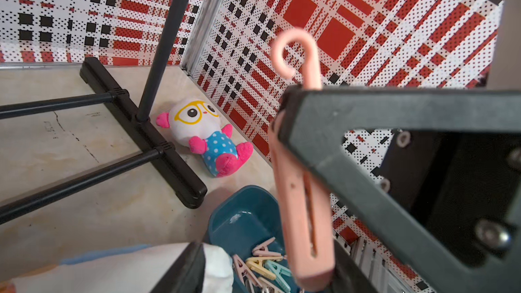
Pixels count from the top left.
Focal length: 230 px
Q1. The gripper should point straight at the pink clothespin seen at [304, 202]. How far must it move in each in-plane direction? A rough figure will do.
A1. right 1 cm, then up 4 cm

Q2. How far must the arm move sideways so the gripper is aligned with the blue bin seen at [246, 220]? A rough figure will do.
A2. left 3 cm

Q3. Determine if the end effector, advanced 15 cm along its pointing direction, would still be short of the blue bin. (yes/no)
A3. yes

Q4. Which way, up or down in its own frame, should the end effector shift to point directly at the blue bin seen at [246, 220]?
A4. down

